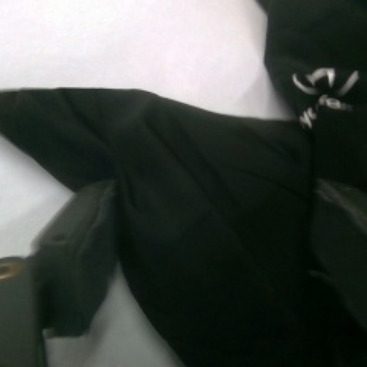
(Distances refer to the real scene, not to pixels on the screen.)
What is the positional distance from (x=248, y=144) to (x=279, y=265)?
0.05 meters

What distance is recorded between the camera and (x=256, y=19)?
0.598ft

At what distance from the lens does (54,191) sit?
0.307ft

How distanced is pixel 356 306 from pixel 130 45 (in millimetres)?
134

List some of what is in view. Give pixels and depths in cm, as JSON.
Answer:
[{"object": "black garment", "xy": [219, 253], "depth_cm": 9.4}, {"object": "small white logo", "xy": [321, 88], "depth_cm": 15.4}]

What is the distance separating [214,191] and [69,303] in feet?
0.19

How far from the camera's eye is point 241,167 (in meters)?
0.12

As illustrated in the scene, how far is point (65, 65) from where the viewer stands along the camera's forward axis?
13.6 cm

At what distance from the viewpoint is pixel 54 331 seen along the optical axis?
0.07 meters

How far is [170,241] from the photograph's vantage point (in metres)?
0.09

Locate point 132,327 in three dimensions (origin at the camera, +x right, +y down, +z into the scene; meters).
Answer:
(-0.013, 0.037, 0.086)

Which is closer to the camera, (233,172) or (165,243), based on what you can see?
(165,243)

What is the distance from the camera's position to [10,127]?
9.6cm

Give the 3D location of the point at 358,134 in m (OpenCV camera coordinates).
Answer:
(0.076, -0.022, 0.144)

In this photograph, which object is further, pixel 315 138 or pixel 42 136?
pixel 315 138

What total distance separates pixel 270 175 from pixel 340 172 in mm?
33

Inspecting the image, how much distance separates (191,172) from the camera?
11.3 centimetres

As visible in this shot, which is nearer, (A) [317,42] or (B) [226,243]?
(B) [226,243]
